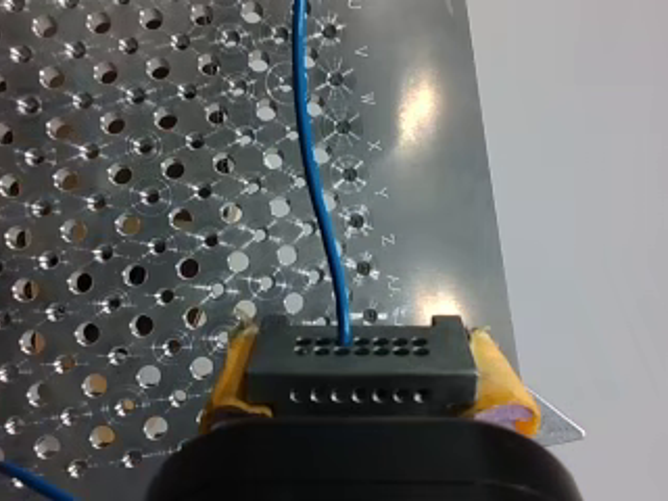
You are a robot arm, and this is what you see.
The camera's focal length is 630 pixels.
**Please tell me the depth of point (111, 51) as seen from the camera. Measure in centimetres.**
~25.3 centimeters.

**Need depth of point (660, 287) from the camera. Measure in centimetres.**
~29.3 centimeters.

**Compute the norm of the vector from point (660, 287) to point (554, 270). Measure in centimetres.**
~5.4 centimeters.

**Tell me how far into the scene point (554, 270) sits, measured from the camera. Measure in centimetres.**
~28.5 centimeters.

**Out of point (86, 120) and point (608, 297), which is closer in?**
Point (86, 120).

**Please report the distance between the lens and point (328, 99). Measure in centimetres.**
~26.4 centimeters.

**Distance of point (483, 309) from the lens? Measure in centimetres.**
~26.7 centimeters.

